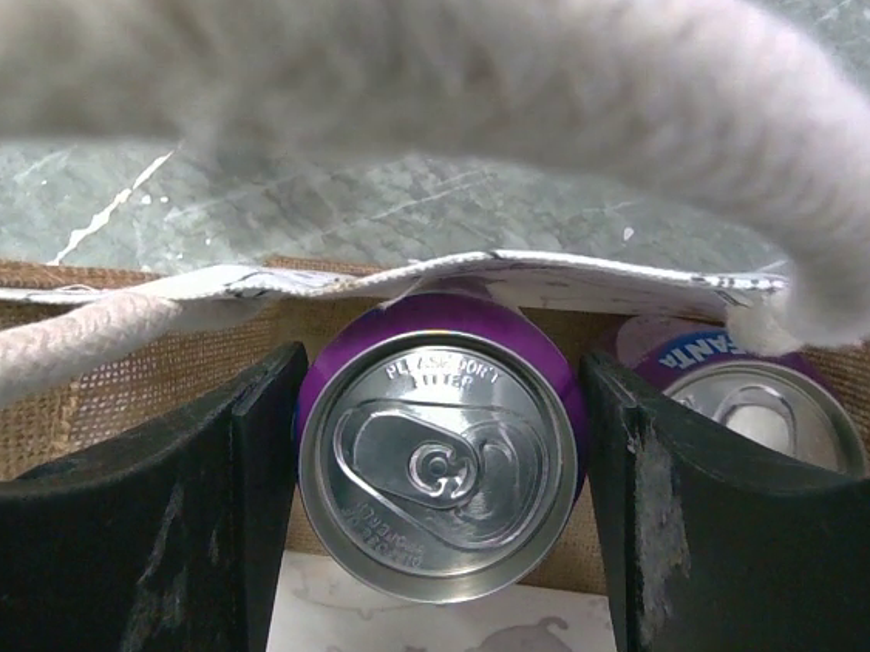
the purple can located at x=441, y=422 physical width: 6.0 centimetres
